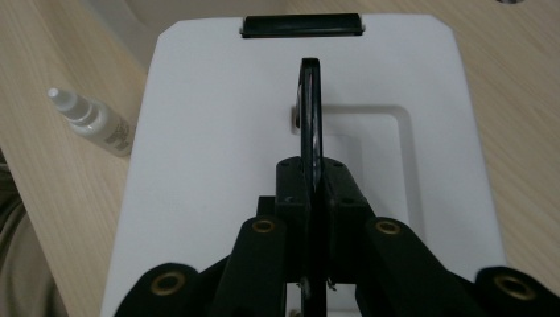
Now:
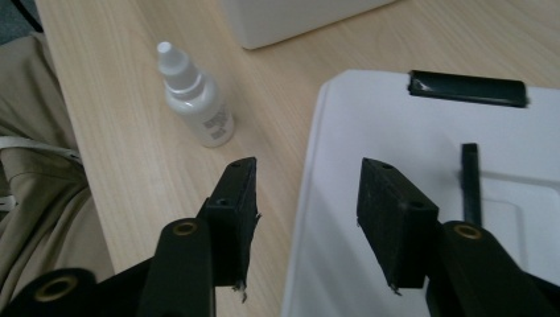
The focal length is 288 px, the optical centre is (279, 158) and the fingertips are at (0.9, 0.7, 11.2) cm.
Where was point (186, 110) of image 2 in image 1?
[87, 132]
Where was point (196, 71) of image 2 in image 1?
[87, 103]
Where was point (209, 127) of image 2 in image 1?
[110, 142]
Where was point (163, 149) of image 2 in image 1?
[81, 160]
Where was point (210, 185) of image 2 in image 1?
[122, 186]
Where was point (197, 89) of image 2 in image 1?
[92, 115]
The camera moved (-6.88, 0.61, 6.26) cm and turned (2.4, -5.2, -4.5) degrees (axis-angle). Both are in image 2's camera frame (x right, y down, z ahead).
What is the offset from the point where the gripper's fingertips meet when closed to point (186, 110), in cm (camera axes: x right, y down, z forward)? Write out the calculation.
Match in image 1: (87, 132)
Lens distortion: small
Corrected for the turn = (87, 132) rotated by (-2.4, 5.2, 4.5) degrees = (125, 132)
Shift in x = 125 - 186 = -61 px
Pixels from centre = 125 - 279 = -154 px
Depth = (focal length * move right - pixels from centre * move ahead) / shift = (288 * (-6.88) - (-154) * 6.26) / (-61) = (-1981.44 - (-964.04)) / (-61) = -1017.4 / (-61) = 16.7 cm
Right of the camera = (x - centre x) * depth / focal length = (186 - 279) * 16.7 / 288 = -5.4 cm
Down from the camera = (y - centre y) * depth / focal length = (110 - 158) * 16.7 / 288 = -2.8 cm
Offset = (right, down, depth) - fingertips = (-5.4, -2.8, 16.7) - (0.9, 0.7, 11.2) = (-6.3, -3.5, 5.5) cm
Between the fingers? no
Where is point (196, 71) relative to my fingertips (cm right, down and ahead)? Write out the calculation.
Match in image 1: (87, 103)
Lens distortion: small
Corrected for the turn = (87, 103) rotated by (-2.4, 5.2, 4.5) degrees = (128, 105)
Shift in x = 128 - 196 = -68 px
Pixels from centre = 128 - 279 = -151 px
Depth = (focal length * move right - pixels from centre * move ahead) / shift = (288 * (-6.88) - (-151) * 6.26) / (-68) = (-1981.44 - (-945.26)) / (-68) = -1036.18 / (-68) = 15.2 cm
Right of the camera = (x - centre x) * depth / focal length = (196 - 279) * 15.2 / 288 = -4.4 cm
Down from the camera = (y - centre y) * depth / focal length = (71 - 158) * 15.2 / 288 = -4.6 cm
Offset = (right, down, depth) - fingertips = (-4.4, -4.6, 15.2) - (0.9, 0.7, 11.2) = (-5.3, -5.3, 4.0) cm
Between the fingers? no
